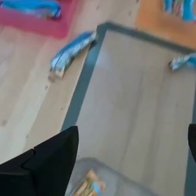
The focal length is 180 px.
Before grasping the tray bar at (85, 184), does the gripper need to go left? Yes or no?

Yes.

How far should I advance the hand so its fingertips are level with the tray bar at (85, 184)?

Approximately 14.1 centimeters.

